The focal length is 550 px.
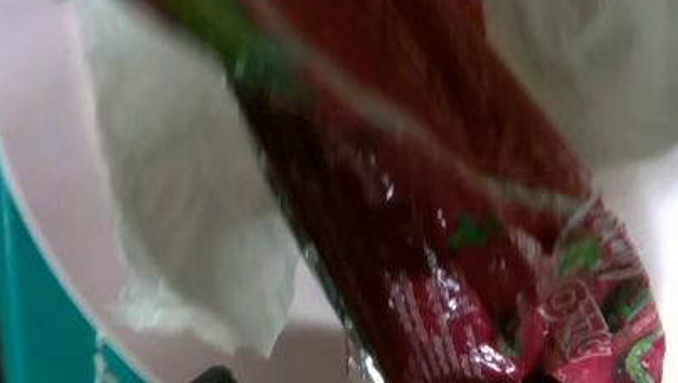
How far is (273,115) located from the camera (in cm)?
8.2

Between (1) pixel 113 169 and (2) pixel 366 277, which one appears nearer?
(2) pixel 366 277

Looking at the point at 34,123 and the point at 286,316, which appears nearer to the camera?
the point at 34,123

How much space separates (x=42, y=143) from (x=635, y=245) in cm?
11.5

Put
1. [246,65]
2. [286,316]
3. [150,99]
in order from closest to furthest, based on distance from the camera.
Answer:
[246,65] < [150,99] < [286,316]

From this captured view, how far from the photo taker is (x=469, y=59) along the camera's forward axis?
0.267ft

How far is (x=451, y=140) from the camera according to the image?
8.0 cm

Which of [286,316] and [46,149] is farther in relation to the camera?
[286,316]

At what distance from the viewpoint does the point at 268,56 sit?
0.080m

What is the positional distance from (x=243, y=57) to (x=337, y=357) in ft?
0.264

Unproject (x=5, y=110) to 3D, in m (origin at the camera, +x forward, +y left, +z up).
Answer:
(0.098, 0.057, 0.014)

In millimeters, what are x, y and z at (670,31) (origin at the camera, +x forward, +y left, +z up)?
(86, -55, 26)

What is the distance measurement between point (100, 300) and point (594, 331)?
97mm

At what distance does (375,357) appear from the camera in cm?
8.9

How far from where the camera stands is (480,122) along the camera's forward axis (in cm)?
8.1

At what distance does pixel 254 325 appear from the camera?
0.387ft

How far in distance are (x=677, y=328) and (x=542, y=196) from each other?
5.6 centimetres

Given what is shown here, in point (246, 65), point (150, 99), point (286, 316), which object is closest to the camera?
point (246, 65)

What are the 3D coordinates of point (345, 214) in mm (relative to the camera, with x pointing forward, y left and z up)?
(82, -1, -4)

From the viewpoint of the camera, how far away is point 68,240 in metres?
0.111

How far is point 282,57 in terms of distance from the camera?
80mm

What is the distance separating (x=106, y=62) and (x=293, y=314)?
65mm

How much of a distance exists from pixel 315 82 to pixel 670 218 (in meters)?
0.076
